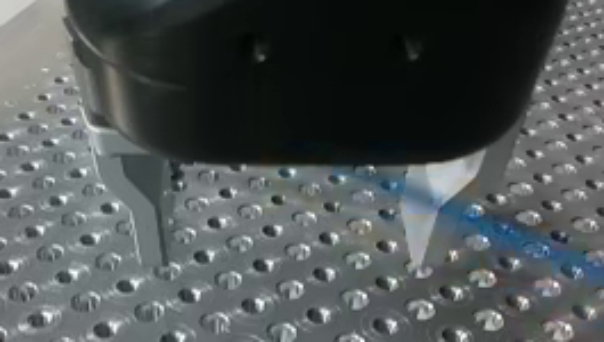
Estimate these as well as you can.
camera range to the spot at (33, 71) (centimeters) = 34.3
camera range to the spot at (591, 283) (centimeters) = 23.4
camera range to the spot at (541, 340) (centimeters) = 20.8
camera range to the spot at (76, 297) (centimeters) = 20.6
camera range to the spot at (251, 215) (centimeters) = 25.4
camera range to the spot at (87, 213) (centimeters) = 24.4
